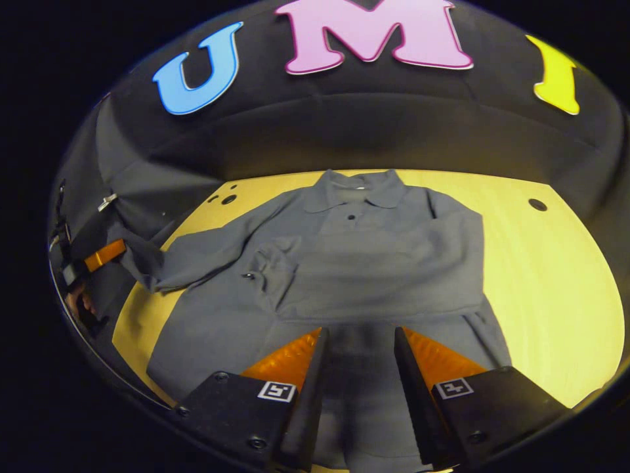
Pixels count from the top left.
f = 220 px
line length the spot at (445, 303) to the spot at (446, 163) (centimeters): 41.3
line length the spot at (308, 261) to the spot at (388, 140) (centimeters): 35.4
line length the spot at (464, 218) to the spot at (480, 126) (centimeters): 26.3
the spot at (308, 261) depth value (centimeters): 33.5
